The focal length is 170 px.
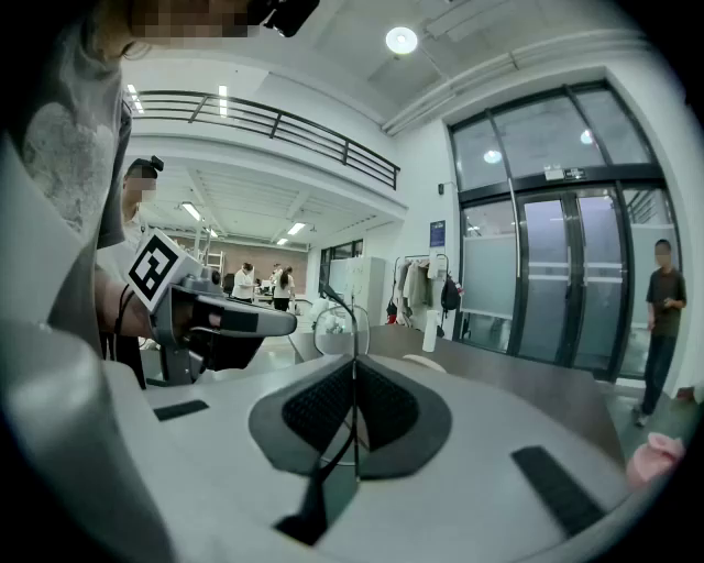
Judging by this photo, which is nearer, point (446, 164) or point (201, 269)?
point (201, 269)

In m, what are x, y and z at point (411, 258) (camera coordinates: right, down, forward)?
(1.075, -0.315, 2.906)

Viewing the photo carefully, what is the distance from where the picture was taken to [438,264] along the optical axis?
246.4 cm

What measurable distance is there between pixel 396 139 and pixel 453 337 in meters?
4.681

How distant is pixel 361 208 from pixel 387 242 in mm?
1091

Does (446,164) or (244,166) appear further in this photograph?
(446,164)

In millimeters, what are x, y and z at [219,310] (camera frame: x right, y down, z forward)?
(-126, 33, 131)

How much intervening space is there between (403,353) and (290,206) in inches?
146.59

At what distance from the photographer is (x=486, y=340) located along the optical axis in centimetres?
213.0

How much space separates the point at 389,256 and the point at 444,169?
203.2cm

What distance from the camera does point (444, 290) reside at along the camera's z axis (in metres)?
2.137

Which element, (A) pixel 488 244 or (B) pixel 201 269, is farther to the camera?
(A) pixel 488 244

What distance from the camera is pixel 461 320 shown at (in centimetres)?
256.4

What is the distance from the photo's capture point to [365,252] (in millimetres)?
4344

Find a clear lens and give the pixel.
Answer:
(332, 330)

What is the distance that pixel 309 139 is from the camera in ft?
7.417

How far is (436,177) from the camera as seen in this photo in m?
2.620

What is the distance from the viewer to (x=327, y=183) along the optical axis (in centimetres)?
228.0
